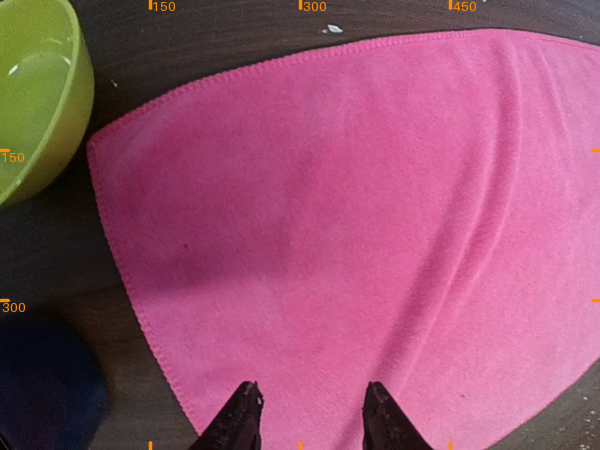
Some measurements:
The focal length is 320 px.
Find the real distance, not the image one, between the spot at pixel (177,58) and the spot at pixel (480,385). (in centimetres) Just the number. 27.4
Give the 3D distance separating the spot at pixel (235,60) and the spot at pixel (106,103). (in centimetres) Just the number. 7.5
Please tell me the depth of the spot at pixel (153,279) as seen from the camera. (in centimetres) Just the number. 14.4
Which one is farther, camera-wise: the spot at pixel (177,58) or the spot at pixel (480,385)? spot at pixel (480,385)
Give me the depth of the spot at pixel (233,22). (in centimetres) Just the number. 14.7
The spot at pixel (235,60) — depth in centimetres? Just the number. 14.8
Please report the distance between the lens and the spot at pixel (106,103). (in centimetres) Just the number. 13.7
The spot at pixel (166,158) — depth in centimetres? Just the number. 14.4
